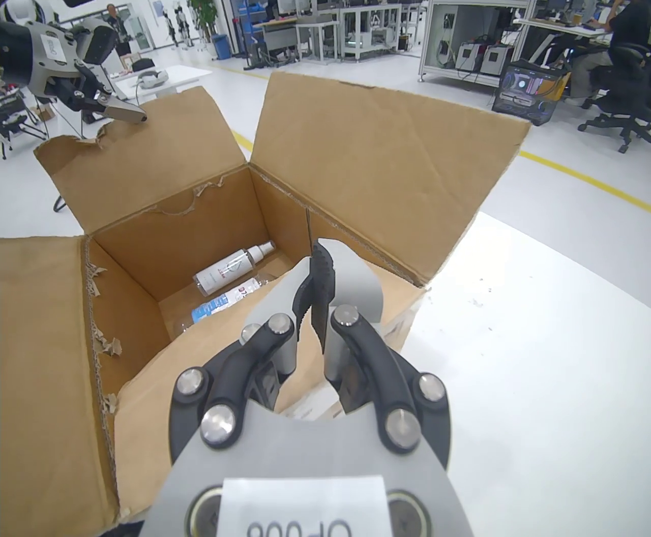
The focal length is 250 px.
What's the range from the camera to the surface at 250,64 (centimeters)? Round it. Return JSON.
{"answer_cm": 427}
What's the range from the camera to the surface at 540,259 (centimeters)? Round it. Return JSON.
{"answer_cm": 37}
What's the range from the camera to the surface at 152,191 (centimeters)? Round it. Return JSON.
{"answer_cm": 32}
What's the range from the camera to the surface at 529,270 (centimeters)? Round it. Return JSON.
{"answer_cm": 36}
